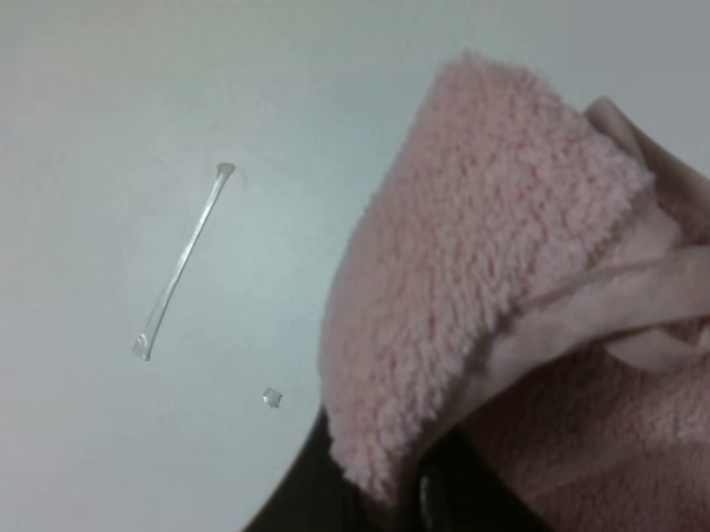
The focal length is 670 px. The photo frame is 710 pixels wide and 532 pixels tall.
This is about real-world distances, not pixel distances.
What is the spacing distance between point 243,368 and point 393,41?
0.132 meters

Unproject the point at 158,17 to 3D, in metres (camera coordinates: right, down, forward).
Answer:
(-0.081, -0.102, 0.276)

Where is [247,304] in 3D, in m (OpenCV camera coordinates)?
(-0.041, 0.013, 0.252)

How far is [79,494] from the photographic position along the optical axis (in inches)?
10.50

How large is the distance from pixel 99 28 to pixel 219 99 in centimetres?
6.6

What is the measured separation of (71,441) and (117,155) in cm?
11.5

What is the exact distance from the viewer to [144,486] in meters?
0.259

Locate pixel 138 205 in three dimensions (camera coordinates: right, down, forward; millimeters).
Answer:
(-87, -25, 269)

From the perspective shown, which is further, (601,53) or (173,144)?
(173,144)

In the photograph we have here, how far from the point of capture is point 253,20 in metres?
0.263

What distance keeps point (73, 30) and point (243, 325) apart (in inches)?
5.80

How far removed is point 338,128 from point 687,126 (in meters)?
0.116

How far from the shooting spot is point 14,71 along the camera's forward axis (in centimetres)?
29.2

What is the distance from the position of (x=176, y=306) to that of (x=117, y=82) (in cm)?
9.6

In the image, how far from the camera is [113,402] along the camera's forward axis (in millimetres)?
265

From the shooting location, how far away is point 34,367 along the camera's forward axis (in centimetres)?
27.7

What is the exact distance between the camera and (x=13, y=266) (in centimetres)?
28.4

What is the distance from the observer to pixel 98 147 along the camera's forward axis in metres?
0.277

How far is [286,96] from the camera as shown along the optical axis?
0.255 meters

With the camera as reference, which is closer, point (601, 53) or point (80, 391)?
point (601, 53)
